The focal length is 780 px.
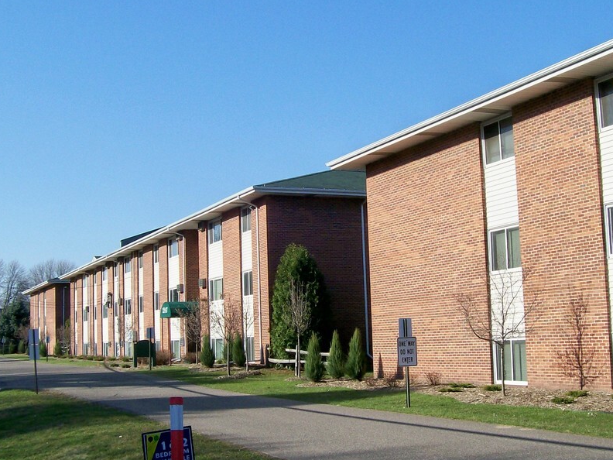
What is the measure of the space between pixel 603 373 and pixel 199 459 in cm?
1059

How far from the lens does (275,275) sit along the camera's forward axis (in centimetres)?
3207

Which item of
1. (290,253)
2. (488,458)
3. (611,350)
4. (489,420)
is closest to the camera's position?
(488,458)

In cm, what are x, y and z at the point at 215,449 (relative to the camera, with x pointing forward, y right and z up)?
(1122, -132, -319)

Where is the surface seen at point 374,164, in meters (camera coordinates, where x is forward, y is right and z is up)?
(25.87, 2.27, 2.17)

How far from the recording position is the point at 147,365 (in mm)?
43639

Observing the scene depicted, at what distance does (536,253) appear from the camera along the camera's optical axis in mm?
19266

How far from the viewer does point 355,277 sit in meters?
33.5

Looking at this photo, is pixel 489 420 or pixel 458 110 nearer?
pixel 489 420

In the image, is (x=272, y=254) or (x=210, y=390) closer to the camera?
(x=210, y=390)

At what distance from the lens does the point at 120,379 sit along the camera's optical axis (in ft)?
102

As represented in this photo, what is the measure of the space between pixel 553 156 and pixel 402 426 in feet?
27.8

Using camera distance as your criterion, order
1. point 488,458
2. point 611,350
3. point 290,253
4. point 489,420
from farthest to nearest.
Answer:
point 290,253 → point 611,350 → point 489,420 → point 488,458

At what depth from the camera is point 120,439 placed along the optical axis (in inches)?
500

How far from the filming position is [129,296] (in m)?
55.2

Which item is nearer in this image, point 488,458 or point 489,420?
point 488,458

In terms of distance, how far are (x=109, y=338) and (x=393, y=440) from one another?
51955 millimetres

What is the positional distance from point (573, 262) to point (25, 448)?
12495 millimetres

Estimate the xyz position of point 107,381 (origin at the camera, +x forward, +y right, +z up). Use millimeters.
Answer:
(30348, -7857, -5965)

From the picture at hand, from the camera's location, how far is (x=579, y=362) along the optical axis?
17904mm

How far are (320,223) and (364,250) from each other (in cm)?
224

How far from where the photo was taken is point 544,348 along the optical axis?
18.9 metres

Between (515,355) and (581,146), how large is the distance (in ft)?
18.3
